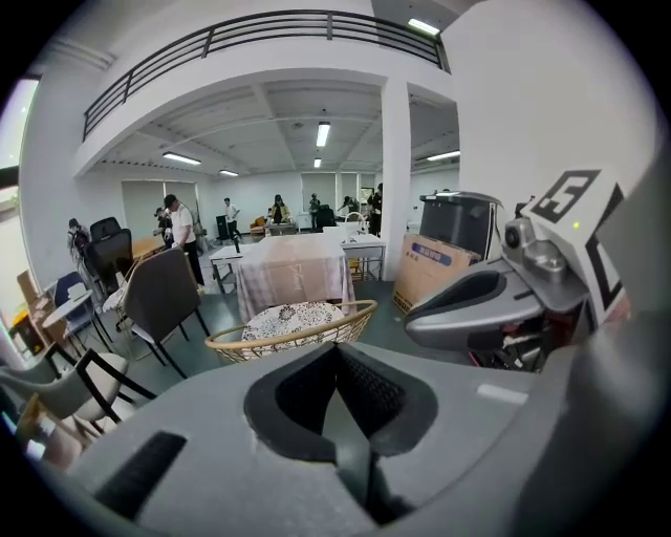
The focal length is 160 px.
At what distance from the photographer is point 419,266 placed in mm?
1144

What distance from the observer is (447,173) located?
375.5 cm

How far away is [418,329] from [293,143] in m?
4.553

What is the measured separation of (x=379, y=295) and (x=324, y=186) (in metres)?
4.999

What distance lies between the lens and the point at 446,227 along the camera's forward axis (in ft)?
3.477

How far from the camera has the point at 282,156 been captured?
4.038 m

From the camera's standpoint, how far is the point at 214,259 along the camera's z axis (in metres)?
1.507

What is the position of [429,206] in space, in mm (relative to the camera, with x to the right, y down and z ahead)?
(812, -515, 1211)

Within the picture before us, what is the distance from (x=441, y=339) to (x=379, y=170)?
639.6cm

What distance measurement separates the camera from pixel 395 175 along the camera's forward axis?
1414 mm

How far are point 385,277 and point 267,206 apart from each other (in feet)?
17.341

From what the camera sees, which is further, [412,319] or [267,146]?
[267,146]

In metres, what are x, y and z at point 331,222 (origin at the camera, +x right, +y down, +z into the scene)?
(-0.115, -1.273, 4.634)

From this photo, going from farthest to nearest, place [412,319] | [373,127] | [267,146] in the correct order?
[267,146]
[373,127]
[412,319]

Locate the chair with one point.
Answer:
[295,328]

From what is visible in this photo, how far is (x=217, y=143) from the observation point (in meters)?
2.450

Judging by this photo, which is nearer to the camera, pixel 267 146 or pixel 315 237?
pixel 315 237

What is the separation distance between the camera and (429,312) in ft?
0.372
